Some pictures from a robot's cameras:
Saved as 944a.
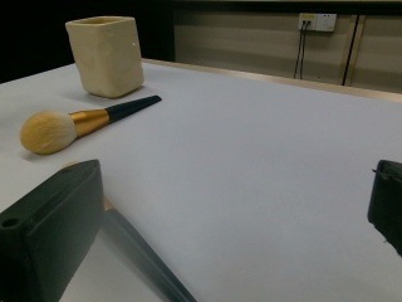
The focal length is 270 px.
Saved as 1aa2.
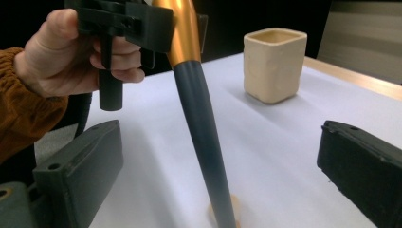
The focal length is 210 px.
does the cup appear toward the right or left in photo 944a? left
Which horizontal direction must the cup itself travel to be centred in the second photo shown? left
